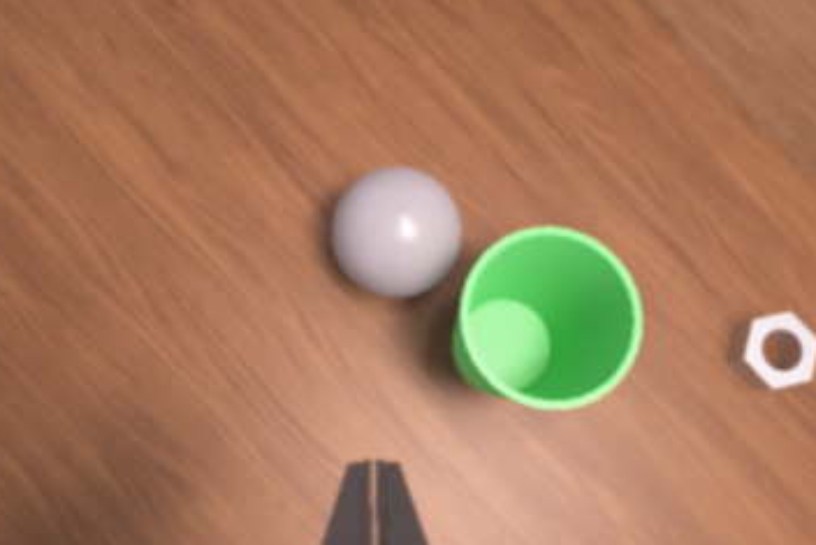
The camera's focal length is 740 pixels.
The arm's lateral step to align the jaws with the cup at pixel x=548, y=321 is 10 centimetres to the right.
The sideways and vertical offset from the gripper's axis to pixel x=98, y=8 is 15 centimetres to the left and 9 centimetres up.
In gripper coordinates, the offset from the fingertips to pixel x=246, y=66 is 7 centimetres to the left, 6 centimetres up and 32 centimetres forward.
